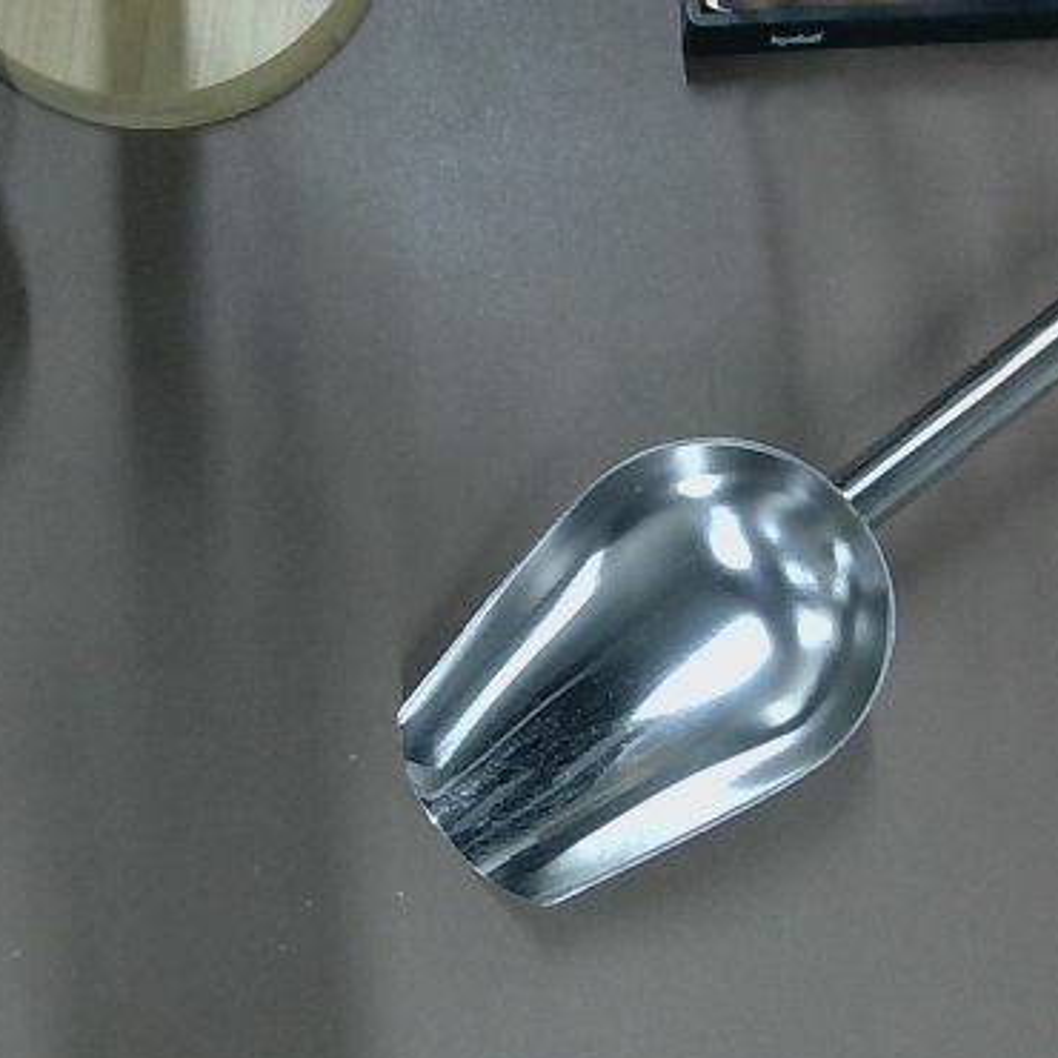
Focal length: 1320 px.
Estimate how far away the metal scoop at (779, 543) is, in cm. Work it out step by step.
True span: about 7.9 cm
Opposite edges: (680, 444), (888, 652)
Apparent span = sqrt((888 - 680)^2 + (652 - 444)^2) = 294 px
Distance = focal length * true span / apparent span = 1320 * 7.9 / 294 = 35.5 cm
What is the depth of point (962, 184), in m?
0.403
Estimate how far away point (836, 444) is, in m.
0.399
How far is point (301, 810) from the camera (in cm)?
39.3
